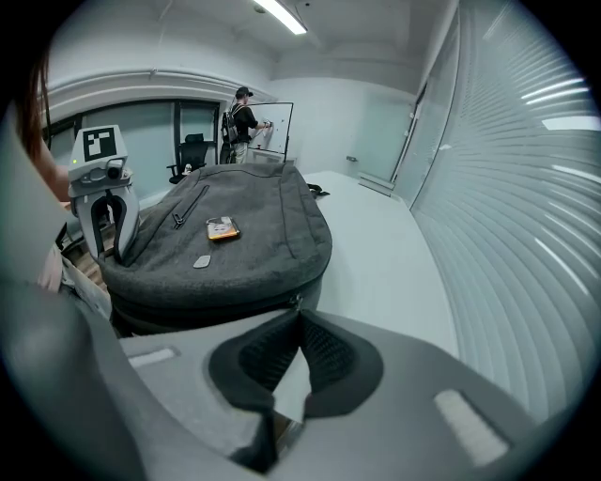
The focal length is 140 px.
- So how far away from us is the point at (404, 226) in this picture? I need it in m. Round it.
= 0.45
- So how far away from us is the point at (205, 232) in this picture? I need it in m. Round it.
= 0.19
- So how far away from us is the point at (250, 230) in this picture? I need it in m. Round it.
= 0.21
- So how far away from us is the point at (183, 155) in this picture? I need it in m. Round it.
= 1.78
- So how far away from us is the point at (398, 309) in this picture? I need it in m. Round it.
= 0.18
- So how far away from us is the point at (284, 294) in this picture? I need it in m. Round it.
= 0.10
